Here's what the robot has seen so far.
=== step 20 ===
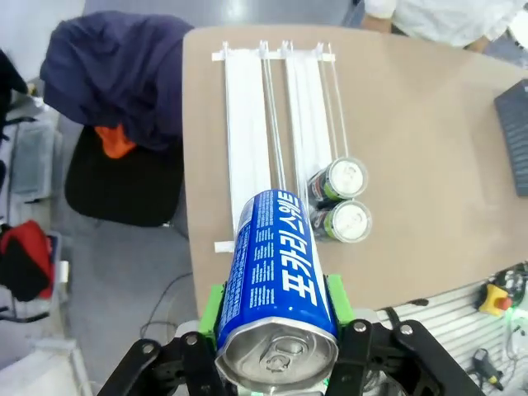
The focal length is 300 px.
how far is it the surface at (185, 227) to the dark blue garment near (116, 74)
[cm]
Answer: 79.1 centimeters.
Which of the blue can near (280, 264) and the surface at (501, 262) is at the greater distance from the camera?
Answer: The surface at (501, 262).
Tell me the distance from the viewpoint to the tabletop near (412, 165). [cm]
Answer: 55.5 centimeters.
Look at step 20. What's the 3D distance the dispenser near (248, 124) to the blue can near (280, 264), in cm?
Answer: 43.0 centimeters.
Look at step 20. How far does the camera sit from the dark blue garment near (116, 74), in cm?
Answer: 75.3 centimeters.
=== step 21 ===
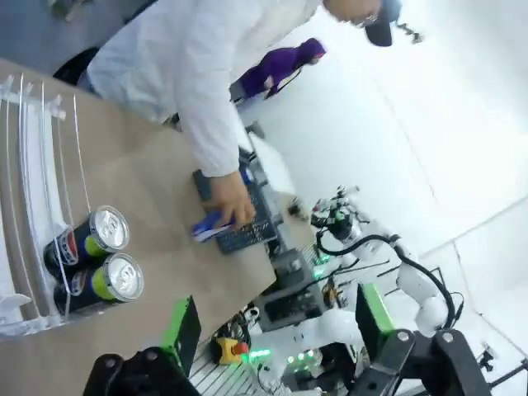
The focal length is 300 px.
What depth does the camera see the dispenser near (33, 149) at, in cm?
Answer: 37.0 centimeters.
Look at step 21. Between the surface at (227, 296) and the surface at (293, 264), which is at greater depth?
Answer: The surface at (293, 264).
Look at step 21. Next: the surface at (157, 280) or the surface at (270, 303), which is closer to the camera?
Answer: The surface at (157, 280).
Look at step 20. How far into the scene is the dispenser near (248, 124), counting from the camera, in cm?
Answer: 51.8 centimeters.
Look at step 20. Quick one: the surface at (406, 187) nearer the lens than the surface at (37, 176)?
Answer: Yes.
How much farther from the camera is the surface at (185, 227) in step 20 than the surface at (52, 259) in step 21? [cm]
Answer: 105.1 centimeters.
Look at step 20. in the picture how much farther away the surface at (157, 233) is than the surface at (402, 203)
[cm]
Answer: 83.5 centimeters.
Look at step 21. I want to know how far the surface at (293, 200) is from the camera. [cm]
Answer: 336.9 centimeters.
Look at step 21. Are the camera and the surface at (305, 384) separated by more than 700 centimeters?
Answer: No.
